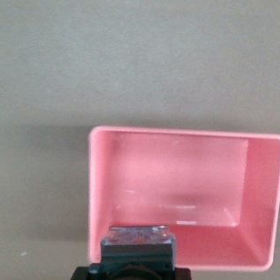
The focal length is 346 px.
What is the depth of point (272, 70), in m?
0.31
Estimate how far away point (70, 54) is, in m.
0.30
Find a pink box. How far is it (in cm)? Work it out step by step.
Pixel: (262, 207)
Edges: (89, 194), (279, 204)
Size in the image = √((279 - 89)² + (204 - 194)²) = 190 px
Real size ≈ 14.4 cm
Distance = focal length · real size / size in the image = 346 · 14.4 / 190 = 26.2 cm
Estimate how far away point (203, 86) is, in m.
0.31
